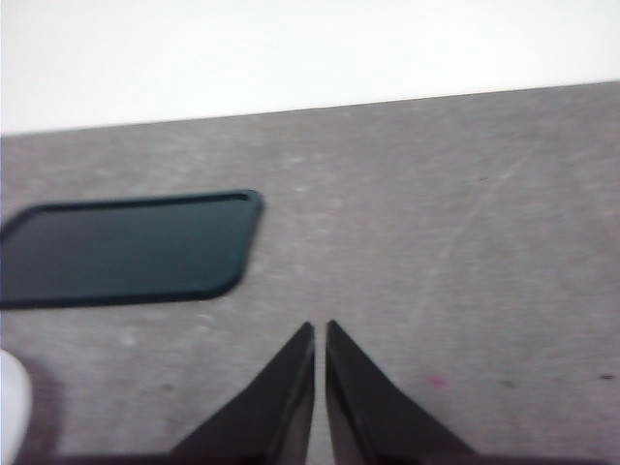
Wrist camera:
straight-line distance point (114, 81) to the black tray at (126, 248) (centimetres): 40.0
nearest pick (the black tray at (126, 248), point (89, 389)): point (89, 389)
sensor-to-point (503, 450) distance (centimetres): 21.3
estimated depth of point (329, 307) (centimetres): 31.1
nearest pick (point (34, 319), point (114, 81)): point (34, 319)
